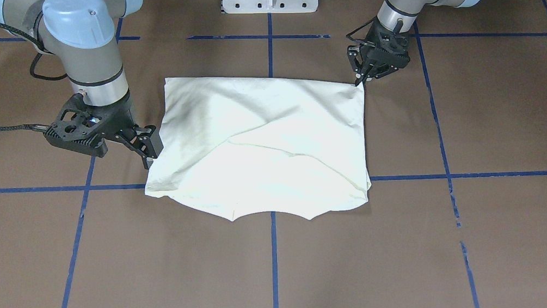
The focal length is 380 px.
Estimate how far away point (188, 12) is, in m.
1.019
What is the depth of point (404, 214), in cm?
81.5
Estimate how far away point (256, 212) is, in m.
0.806
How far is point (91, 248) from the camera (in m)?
0.756
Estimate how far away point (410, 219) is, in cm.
81.3
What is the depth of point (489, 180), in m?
0.854
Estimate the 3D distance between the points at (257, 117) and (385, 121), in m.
0.308
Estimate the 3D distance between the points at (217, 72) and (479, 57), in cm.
69.4
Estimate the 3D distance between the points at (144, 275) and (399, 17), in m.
0.721
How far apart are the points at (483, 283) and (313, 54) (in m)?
0.647
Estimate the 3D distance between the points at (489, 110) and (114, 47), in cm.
83.9
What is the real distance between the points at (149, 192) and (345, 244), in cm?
42.6
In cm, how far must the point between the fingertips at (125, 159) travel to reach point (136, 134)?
10.4
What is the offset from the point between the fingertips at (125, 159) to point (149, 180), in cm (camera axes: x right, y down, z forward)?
1.0, 5.2, 9.1
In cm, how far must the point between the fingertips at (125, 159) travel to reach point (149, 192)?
11.1
